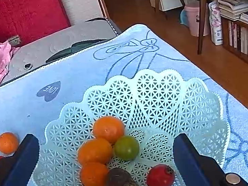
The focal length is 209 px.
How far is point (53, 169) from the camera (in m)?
0.228
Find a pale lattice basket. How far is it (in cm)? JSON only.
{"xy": [140, 94], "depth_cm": 29.2}
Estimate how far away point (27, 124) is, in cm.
37.9
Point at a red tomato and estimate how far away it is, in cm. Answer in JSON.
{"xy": [160, 177], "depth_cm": 18.2}
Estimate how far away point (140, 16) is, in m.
3.161
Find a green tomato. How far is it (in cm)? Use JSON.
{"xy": [126, 147], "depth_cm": 23.0}
